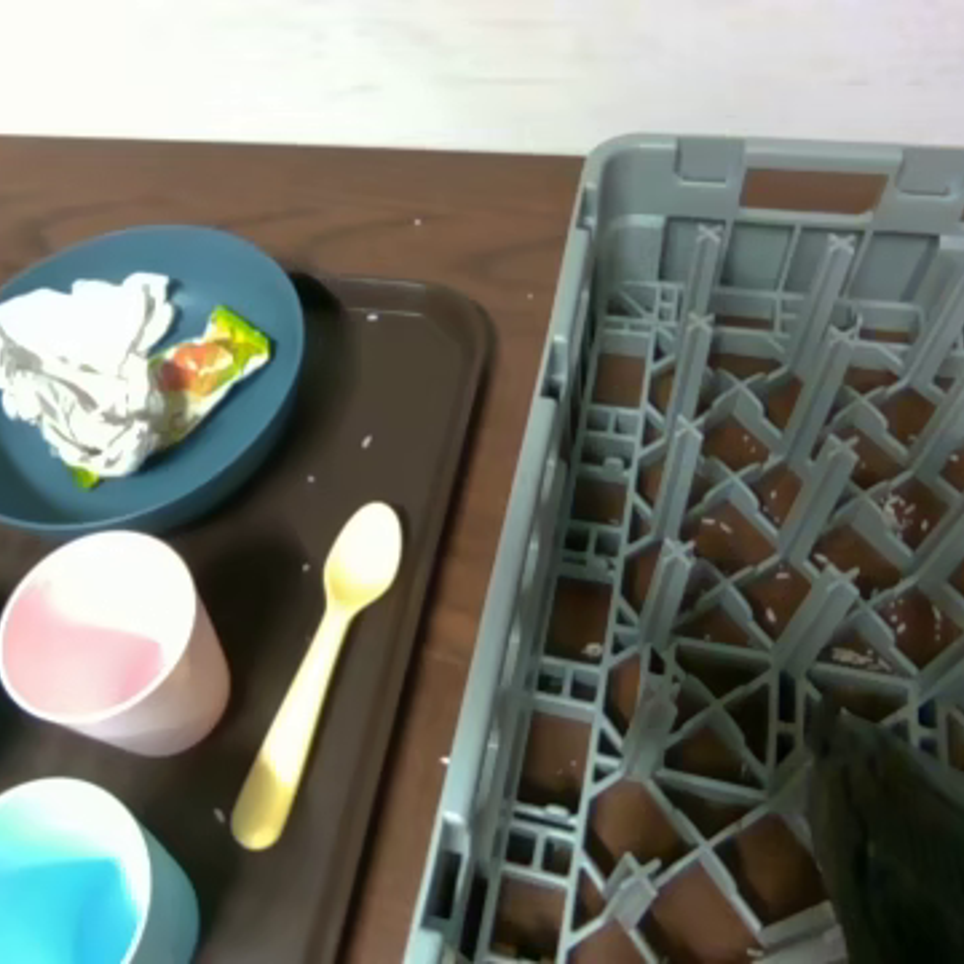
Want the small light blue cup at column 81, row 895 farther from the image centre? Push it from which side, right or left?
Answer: right
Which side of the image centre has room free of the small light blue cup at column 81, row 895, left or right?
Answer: right
